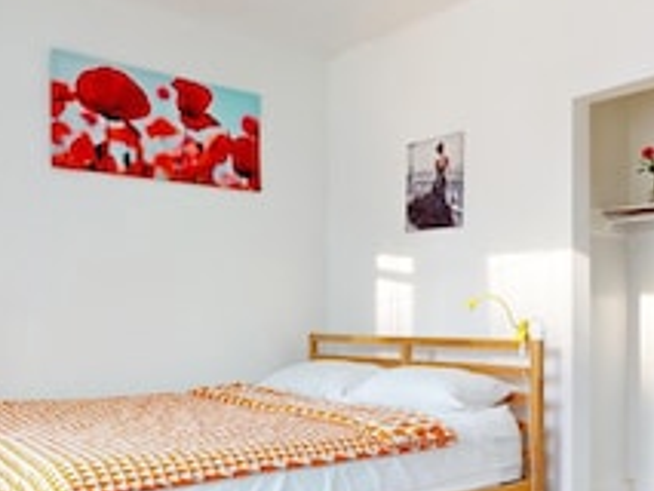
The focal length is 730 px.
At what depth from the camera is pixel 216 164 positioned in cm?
433

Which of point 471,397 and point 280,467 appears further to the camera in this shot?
point 471,397

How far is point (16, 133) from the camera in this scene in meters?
3.65

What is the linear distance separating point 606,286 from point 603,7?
1422 mm

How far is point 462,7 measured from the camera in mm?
4100

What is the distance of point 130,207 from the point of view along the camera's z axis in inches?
157

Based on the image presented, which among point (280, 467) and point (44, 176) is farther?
point (44, 176)

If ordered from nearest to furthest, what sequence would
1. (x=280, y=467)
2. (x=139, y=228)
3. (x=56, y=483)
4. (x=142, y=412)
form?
(x=56, y=483), (x=280, y=467), (x=142, y=412), (x=139, y=228)

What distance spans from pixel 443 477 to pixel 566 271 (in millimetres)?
1179

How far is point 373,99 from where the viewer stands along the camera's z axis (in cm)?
459

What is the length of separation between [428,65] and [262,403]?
2150 millimetres

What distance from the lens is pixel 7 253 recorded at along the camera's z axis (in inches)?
141

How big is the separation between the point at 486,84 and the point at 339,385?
175 centimetres

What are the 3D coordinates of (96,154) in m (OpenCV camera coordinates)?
(-1.21, -0.45, 3.88)

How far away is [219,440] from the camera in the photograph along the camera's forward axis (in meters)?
2.51

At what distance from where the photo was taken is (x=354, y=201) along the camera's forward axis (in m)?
4.64

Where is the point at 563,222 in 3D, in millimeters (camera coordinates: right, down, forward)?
(1116, -88, 3473)

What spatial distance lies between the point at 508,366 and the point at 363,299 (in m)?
1.16

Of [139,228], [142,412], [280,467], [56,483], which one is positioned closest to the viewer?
[56,483]

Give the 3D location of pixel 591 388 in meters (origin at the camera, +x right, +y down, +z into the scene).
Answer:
(1.28, 0.71, 3.47)

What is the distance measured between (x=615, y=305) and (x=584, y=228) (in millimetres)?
720

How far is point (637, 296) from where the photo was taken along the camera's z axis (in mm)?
4030
